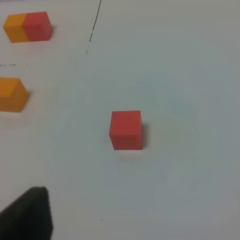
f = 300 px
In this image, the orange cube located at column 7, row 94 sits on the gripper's left.
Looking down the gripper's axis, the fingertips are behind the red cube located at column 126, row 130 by 26.1 centimetres.
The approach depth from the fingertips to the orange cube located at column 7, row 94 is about 35.0 centimetres.
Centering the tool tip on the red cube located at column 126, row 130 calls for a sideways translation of 1.3 centimetres left.
